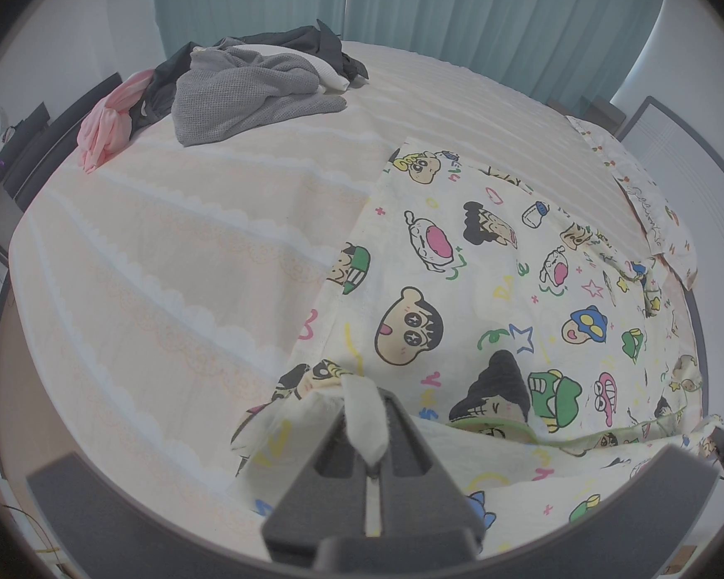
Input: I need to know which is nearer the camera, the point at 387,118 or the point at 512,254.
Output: The point at 512,254 is in front.
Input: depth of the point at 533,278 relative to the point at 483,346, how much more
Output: Something like 0.031 m.
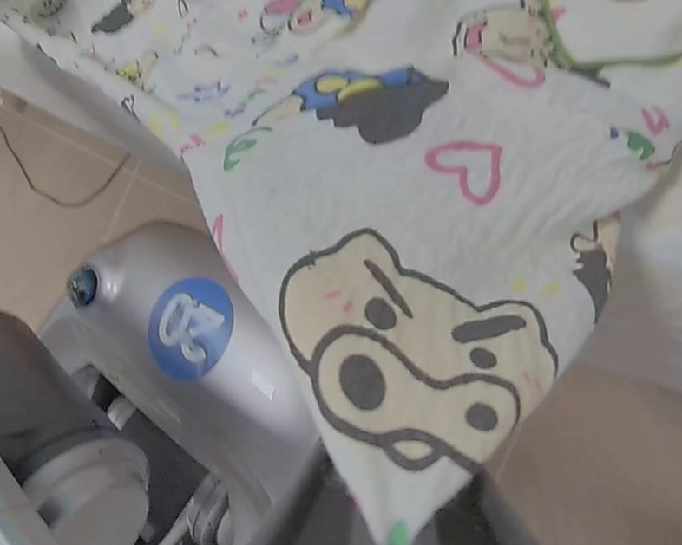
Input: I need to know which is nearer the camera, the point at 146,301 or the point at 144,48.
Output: The point at 144,48 is in front.
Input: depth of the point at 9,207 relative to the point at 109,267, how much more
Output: Something like 0.577 m.
